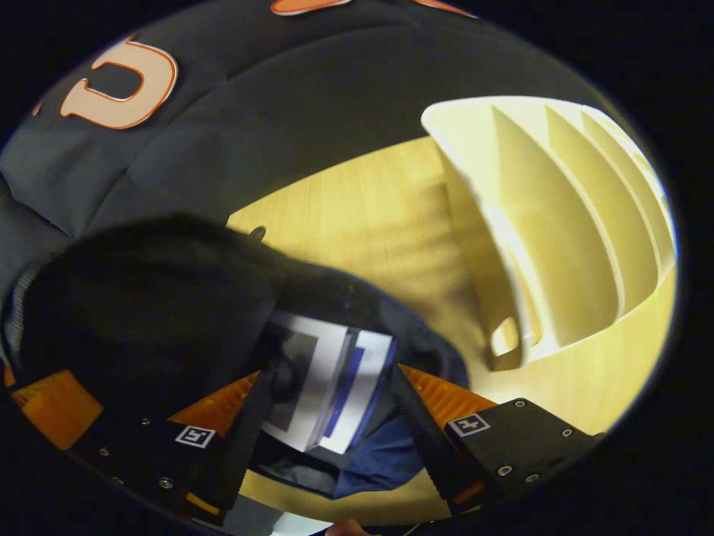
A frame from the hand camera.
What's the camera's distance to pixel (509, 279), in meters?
Roughly 0.130 meters from the viewpoint.
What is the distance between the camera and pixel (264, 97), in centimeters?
Pixel (264, 97) sits about 28.3 centimeters away.
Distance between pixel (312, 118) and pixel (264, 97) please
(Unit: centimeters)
About 10.1 centimeters, straight-line.
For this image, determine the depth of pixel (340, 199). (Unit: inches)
17.3 inches from the camera.
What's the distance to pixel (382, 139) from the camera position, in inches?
It's about 16.9 inches away.
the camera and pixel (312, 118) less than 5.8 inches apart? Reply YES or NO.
NO
